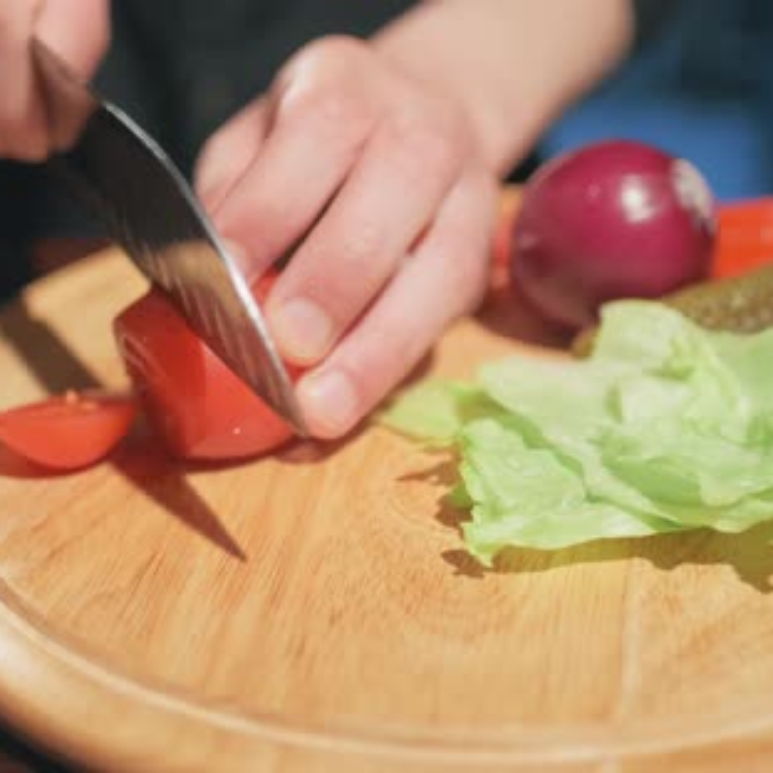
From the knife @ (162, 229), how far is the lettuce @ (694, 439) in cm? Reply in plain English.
The real-world distance between the knife @ (162, 229) and the lettuce @ (694, 439) is approximately 15.5 cm.

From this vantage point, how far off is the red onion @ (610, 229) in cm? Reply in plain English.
The z-distance from the camera to the red onion @ (610, 229) is 67.4 cm.

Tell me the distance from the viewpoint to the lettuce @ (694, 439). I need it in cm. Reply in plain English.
The estimated depth of the lettuce @ (694, 439) from the camera is 56.6 cm.

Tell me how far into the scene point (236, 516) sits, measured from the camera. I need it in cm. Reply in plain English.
Relative to the camera, point (236, 516) sits at a depth of 57.0 cm.

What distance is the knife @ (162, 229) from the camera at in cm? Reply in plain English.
The knife @ (162, 229) has a depth from the camera of 55.1 cm.

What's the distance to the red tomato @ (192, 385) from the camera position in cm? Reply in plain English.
From the look of it, the red tomato @ (192, 385) is 57.7 cm from the camera.

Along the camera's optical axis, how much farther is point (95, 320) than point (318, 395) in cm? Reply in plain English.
Point (95, 320) sits deeper in the scene than point (318, 395), by 10.4 cm.

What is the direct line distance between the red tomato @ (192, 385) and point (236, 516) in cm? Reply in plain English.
As the crow flies, the red tomato @ (192, 385) to point (236, 516) is 3.9 cm.

